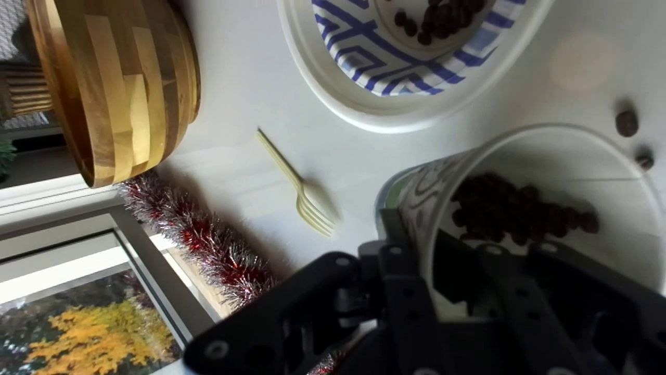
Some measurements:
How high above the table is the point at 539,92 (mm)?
It's 0 millimetres up.
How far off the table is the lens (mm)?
The camera is at 209 millimetres.
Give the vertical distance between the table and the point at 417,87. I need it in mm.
It's 36 millimetres up.
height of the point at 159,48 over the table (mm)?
It's 61 millimetres up.
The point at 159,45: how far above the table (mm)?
Its height is 60 millimetres.
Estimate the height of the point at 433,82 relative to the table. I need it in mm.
Its height is 36 millimetres.
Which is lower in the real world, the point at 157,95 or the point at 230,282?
The point at 230,282 is lower.
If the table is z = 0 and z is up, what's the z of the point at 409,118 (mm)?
It's 18 millimetres up.
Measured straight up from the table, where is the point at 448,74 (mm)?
Its height is 35 millimetres.
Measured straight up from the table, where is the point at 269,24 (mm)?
Its height is 0 millimetres.
